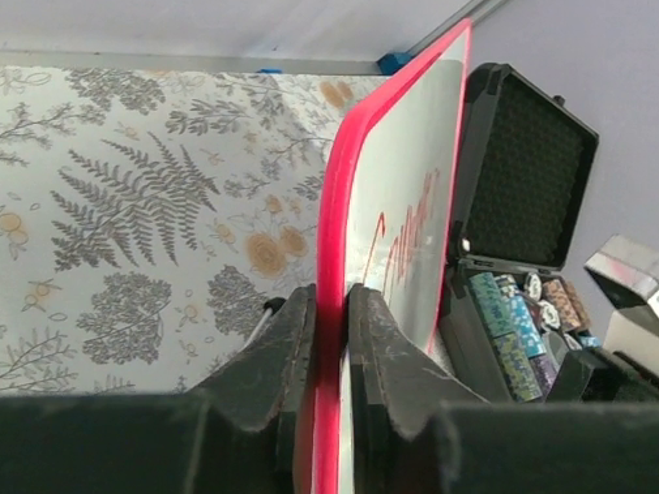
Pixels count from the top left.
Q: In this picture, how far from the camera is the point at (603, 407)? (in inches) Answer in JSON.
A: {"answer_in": 1.4}
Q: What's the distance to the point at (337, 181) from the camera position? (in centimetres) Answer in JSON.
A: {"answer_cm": 12.4}
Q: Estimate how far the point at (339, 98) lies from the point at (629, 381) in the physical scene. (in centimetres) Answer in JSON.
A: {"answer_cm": 51.9}
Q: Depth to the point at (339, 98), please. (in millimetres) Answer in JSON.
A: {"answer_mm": 690}
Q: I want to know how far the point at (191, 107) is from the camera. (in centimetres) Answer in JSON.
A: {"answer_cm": 47.9}
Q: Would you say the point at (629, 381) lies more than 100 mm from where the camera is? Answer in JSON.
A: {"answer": true}
